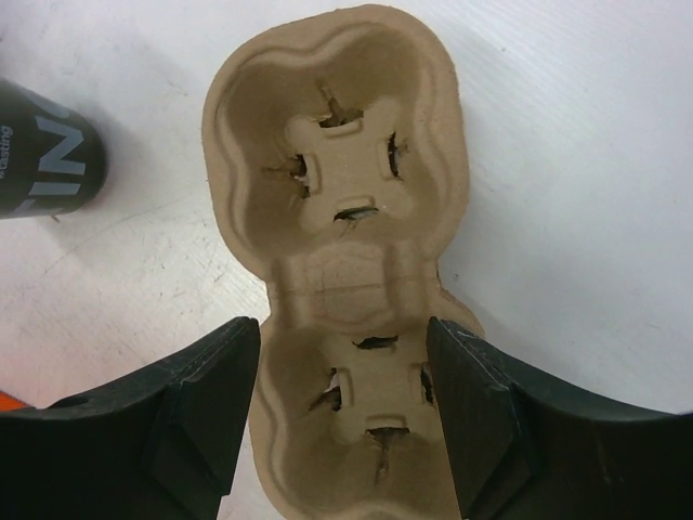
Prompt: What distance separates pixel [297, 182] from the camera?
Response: About 21.1 cm from the camera.

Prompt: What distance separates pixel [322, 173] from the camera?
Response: About 21.2 cm from the camera.

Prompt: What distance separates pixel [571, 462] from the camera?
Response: About 6.0 cm from the camera.

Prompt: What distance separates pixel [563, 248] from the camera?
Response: About 21.1 cm from the camera.

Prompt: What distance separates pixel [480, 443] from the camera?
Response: About 10.1 cm from the camera.

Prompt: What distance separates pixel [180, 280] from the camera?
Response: About 26.2 cm from the camera.

